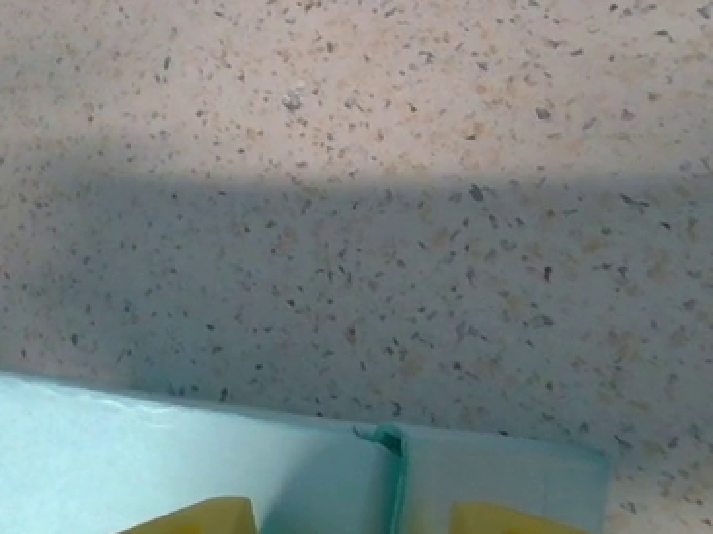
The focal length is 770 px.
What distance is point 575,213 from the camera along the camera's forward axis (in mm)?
188

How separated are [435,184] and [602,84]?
0.163 feet

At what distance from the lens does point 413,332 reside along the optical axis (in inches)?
8.04

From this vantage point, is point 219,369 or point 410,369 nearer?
point 410,369

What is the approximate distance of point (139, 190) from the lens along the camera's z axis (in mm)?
270

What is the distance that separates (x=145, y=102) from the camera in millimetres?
278

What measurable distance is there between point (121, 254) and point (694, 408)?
189mm

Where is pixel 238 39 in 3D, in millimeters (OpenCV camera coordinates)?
(-40, -78, 260)

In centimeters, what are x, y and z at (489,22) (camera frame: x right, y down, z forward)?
(3.7, -6.8, 21.2)

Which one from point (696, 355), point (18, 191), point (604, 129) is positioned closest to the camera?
point (696, 355)

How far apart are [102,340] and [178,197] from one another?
2.22 inches

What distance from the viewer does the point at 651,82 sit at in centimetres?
18.5

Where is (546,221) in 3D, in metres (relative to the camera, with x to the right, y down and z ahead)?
(0.047, -0.012, 0.192)

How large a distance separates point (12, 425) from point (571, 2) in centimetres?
16.7

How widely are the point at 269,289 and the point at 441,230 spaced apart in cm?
5.7

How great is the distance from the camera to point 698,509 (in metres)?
0.16

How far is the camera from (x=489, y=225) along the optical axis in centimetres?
19.9

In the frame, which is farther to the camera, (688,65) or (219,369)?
(219,369)

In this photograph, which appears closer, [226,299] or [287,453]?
[287,453]

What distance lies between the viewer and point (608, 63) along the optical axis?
0.19 metres

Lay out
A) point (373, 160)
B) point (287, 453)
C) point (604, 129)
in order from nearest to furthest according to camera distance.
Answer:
point (287, 453)
point (604, 129)
point (373, 160)

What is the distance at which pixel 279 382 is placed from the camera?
22.3 centimetres
